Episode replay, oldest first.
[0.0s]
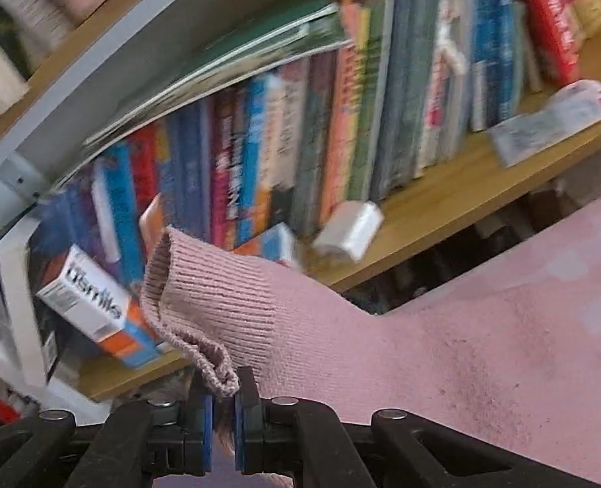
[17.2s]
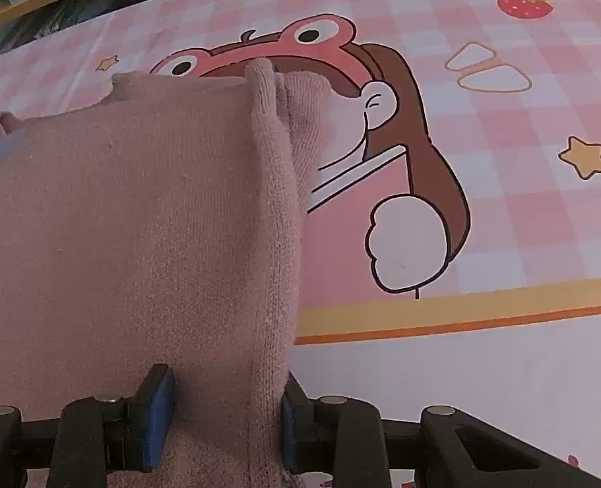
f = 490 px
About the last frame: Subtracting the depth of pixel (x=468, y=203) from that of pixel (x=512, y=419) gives -6 cm.
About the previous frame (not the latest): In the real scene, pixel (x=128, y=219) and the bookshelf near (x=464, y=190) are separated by 31 cm, point to point.
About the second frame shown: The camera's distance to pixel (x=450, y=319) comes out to 18 cm.
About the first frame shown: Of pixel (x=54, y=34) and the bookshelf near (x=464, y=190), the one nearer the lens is pixel (x=54, y=34).
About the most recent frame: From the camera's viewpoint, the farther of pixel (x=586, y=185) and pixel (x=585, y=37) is pixel (x=585, y=37).
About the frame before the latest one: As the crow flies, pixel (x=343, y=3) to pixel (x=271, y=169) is 16 cm.
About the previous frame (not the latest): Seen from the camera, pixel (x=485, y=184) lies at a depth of 39 cm.
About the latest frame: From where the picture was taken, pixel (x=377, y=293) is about 19 cm away.
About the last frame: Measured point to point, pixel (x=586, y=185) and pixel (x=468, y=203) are 6 cm apart.
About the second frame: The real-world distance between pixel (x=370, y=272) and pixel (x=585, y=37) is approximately 22 cm.
